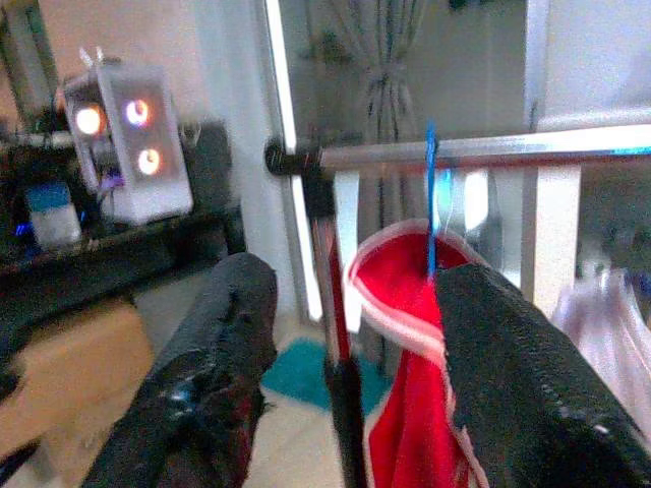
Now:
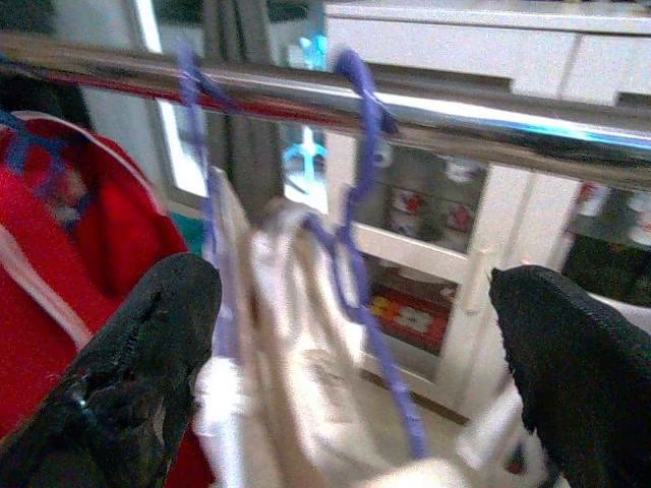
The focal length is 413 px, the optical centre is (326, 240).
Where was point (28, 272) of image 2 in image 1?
hidden
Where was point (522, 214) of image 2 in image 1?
out of view
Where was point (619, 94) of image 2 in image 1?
out of view
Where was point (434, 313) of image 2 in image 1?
out of view
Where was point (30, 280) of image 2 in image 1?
hidden
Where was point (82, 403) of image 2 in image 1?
on the gripper
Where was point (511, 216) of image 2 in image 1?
out of view
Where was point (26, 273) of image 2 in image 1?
hidden
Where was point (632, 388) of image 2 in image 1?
on the gripper
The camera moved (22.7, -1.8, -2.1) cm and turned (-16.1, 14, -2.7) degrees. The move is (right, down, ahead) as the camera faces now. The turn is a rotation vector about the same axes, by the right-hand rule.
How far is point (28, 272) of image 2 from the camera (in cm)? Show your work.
Match in image 1: hidden, so can't triangulate
Estimated depth ≈ 26.9 cm
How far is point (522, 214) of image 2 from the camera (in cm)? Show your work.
Match in image 1: out of view, so can't triangulate
Estimated depth ≈ 68.2 cm
